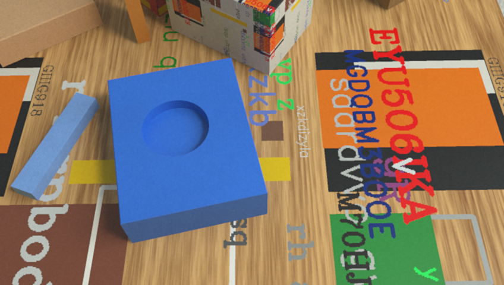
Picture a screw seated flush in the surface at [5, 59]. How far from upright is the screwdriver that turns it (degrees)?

90°

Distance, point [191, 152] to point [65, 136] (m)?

0.087m

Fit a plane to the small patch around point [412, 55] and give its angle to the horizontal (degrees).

0°

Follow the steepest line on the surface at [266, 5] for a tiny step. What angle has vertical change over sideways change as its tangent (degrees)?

0°

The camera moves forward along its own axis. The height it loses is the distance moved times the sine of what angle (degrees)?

58°

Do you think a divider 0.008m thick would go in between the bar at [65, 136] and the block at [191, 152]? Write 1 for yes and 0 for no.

1

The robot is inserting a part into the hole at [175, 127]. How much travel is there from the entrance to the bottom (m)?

0.008m

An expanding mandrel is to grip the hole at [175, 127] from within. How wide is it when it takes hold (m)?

0.039m

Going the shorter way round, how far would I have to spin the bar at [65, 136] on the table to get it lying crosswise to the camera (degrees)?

70°

